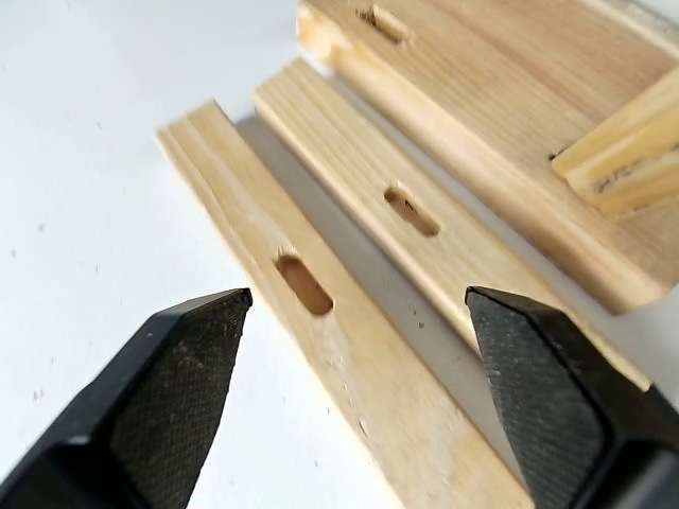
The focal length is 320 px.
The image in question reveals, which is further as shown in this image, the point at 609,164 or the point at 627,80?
the point at 627,80

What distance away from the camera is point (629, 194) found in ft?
0.417

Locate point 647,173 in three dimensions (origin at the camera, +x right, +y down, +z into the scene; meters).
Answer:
(0.109, -0.037, 0.117)

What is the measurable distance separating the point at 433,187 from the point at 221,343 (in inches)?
4.74

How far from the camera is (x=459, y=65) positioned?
0.176 meters

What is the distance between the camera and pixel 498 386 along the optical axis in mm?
79

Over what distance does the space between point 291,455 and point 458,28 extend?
238 mm

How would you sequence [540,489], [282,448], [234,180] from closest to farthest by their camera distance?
[540,489], [282,448], [234,180]

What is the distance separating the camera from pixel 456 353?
0.138 metres

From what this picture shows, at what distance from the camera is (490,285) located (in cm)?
13.7

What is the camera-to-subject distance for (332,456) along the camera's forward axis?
121 millimetres

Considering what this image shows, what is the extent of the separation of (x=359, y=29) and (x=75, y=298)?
0.205m

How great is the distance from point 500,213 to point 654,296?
0.072 m

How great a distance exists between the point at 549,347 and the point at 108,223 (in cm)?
19.4

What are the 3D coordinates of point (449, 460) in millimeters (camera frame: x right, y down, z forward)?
(35, 65, 112)

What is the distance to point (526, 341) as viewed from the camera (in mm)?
67

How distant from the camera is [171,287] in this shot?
0.495 feet

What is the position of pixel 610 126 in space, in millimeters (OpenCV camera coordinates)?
(98, -55, 120)

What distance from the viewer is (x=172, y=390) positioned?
2.43 inches

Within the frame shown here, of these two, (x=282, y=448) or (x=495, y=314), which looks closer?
(x=495, y=314)

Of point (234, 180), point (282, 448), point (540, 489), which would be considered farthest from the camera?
point (234, 180)

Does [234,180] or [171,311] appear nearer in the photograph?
[171,311]

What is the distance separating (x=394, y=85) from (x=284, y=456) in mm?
189
